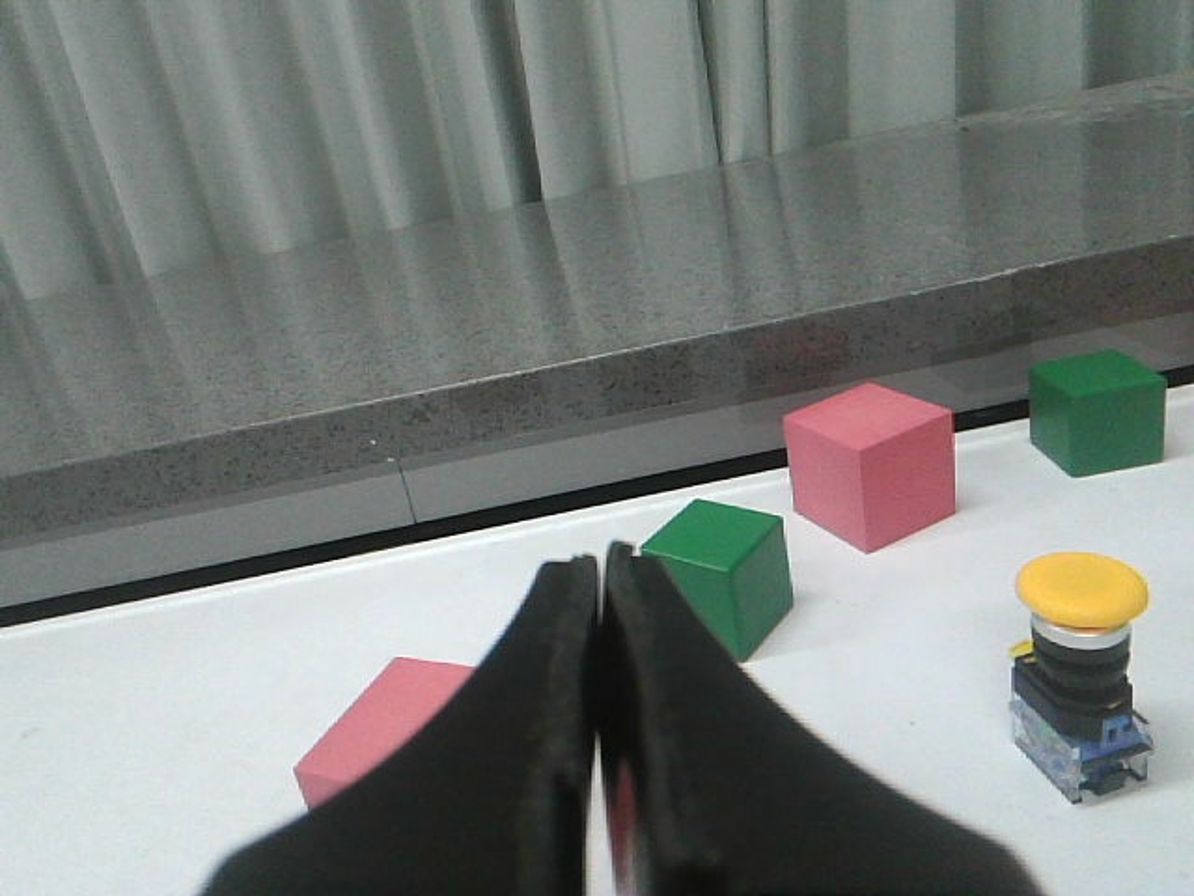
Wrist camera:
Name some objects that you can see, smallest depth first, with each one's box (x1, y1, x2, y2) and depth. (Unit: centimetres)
1. small bottle with yellow cap: [1011, 553, 1153, 803], 30.2 cm
2. green cube: [642, 498, 793, 661], 39.0 cm
3. red cube: [784, 383, 955, 553], 44.3 cm
4. green cube: [1030, 349, 1166, 476], 47.2 cm

